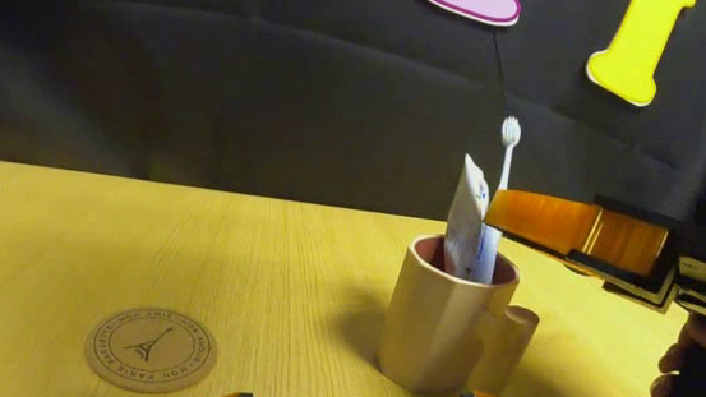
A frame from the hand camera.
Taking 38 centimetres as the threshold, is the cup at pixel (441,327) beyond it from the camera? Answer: No.
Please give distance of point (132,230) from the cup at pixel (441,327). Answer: 30.2 centimetres.
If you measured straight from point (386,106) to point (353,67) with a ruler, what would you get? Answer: 7.0 centimetres.
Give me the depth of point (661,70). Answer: 50.5 centimetres.
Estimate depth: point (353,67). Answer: 46.2 centimetres.
